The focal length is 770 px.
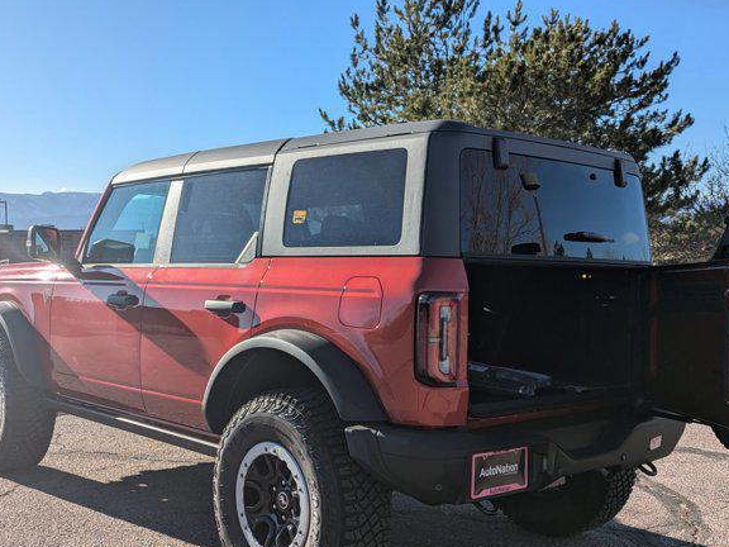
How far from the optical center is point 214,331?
3580mm

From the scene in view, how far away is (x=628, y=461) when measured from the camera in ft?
11.0

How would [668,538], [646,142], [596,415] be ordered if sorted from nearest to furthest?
[596,415], [668,538], [646,142]

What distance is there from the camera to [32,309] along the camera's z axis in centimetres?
489

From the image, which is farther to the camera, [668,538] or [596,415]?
[668,538]

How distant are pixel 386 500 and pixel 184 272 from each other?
5.32 feet

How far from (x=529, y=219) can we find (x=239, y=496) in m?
1.74

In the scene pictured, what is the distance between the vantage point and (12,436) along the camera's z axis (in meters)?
4.88

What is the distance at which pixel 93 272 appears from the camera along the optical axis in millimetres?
4447

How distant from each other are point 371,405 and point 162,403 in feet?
4.96

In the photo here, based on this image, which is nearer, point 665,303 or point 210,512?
point 665,303

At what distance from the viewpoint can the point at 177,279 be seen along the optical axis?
3.88 meters

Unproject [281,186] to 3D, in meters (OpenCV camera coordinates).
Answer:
(-0.39, -0.40, 3.55)

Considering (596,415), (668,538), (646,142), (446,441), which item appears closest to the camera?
(446,441)

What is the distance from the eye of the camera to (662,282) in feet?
11.4

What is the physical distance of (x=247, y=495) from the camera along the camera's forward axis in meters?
3.30

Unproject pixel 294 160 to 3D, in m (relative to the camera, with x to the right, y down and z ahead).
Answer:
(-0.33, -0.52, 3.53)

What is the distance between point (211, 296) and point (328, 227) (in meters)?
0.73

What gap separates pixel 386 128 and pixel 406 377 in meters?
1.06

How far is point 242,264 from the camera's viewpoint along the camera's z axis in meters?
3.61

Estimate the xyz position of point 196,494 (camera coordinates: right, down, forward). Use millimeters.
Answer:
(-1044, 1375, 4750)

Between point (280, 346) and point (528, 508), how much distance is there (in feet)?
6.13

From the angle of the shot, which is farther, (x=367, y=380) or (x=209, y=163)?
(x=209, y=163)
